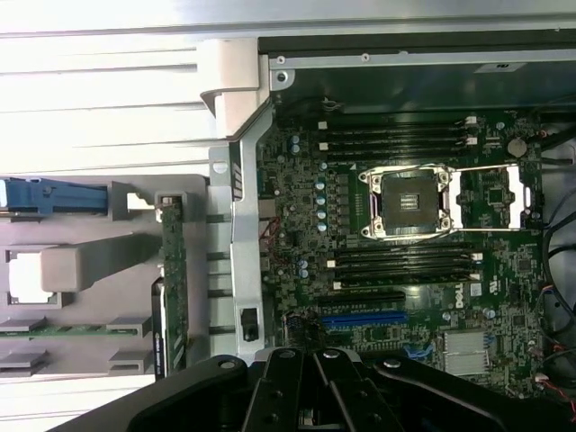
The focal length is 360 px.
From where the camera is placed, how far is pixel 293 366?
0.100 m

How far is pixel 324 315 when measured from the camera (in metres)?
0.363

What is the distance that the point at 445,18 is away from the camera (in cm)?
37.2

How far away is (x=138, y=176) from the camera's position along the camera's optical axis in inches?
14.42

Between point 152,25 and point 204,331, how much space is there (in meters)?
0.326

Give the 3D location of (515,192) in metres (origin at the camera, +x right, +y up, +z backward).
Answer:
(0.206, 0.025, -0.318)

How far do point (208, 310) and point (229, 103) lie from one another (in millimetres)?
243

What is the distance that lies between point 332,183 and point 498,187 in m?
0.173

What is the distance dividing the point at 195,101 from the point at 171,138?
0.046 metres

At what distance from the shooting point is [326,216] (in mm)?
357

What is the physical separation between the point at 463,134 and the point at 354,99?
131mm

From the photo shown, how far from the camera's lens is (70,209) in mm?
276

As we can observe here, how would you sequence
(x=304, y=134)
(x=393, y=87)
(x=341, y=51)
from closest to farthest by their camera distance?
(x=341, y=51) → (x=393, y=87) → (x=304, y=134)

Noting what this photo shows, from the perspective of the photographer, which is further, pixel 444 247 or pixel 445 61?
pixel 444 247

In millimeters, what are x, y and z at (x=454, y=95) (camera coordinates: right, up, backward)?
(144, 107, -302)

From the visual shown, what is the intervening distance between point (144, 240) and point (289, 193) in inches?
6.24

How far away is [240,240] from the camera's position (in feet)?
0.684

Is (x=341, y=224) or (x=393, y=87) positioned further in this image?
(x=341, y=224)

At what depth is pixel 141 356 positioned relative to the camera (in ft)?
1.162

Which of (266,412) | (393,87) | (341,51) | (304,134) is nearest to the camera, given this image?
(266,412)

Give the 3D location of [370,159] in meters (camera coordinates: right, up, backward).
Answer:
(0.084, 0.061, -0.357)

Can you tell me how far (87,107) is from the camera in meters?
0.368

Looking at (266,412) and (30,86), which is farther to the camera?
(30,86)
